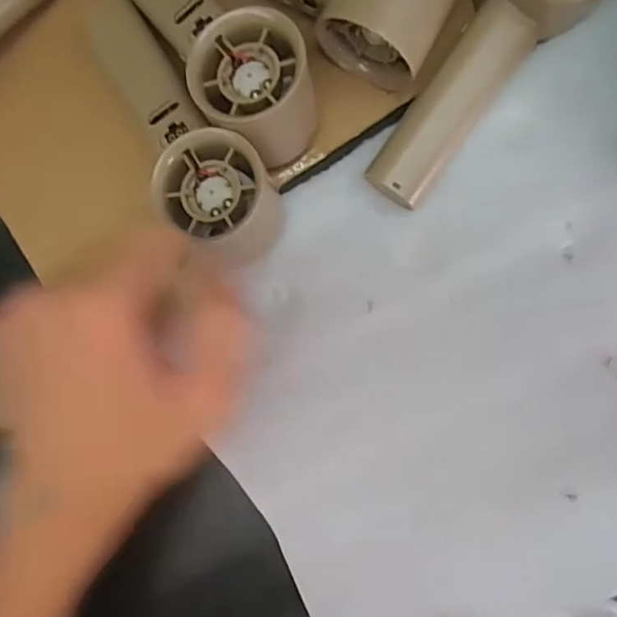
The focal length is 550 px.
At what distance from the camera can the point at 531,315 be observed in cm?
30.5

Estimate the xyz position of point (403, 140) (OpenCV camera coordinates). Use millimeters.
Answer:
(48, -86, 292)

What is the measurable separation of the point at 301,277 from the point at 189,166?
0.088 m

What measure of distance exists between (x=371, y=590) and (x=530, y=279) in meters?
0.195

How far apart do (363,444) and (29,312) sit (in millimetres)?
193

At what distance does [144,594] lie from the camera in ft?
1.058

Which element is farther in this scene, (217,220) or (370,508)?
(370,508)

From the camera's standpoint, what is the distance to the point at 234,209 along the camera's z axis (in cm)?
27.0

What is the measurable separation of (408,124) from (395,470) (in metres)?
0.190

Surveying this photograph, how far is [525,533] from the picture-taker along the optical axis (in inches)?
11.74

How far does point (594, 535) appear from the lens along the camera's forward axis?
0.294 metres

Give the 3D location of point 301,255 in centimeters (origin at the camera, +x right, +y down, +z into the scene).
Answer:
(-0.4, -2.9, 31.6)

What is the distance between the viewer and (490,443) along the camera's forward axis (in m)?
0.307

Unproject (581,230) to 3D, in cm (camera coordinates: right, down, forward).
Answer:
(14.4, -4.1, 30.4)

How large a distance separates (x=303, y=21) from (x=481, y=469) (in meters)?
0.264

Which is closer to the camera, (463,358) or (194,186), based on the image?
(194,186)

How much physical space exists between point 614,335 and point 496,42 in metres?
0.161

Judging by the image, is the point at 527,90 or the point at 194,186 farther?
the point at 527,90

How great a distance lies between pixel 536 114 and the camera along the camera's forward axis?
305mm

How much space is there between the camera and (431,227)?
30.9cm

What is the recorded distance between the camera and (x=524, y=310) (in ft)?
1.004
